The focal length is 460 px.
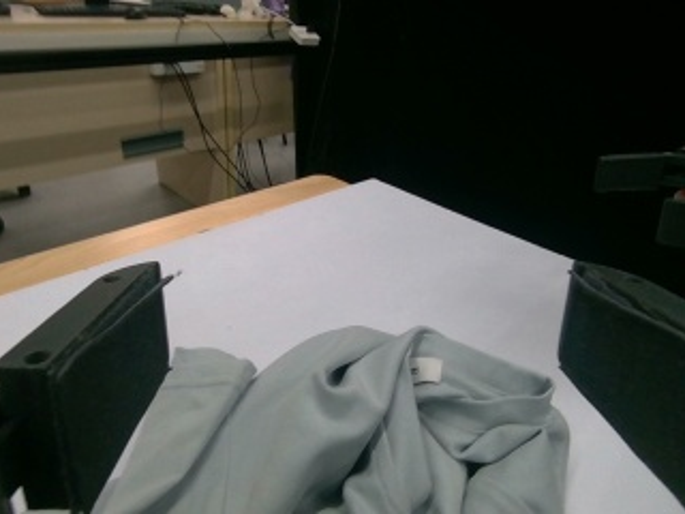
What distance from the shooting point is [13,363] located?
5.8cm

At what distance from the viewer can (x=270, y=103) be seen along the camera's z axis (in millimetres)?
1664

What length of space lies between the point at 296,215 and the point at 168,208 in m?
1.45

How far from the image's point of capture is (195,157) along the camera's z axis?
5.777 ft

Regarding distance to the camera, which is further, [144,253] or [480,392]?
[144,253]

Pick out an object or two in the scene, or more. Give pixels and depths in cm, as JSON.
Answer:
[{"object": "garment", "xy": [373, 427], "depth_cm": 20.9}]

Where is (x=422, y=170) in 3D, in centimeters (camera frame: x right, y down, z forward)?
(18.5, -20.2, 109.3)

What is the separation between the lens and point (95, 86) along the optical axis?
49.56 inches

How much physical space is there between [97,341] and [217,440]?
0.19 m

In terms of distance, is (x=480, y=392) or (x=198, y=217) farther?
(x=198, y=217)

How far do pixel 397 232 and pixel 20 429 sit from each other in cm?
48.6

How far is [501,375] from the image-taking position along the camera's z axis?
0.27 metres

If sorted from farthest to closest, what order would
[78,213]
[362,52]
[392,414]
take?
[78,213] > [362,52] > [392,414]

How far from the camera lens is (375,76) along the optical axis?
116.9cm

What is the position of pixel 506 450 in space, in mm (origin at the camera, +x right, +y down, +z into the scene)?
(81, 96, 236)

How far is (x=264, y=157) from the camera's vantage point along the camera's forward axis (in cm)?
229.5

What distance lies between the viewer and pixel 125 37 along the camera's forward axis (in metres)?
1.10

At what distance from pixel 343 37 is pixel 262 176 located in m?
0.99
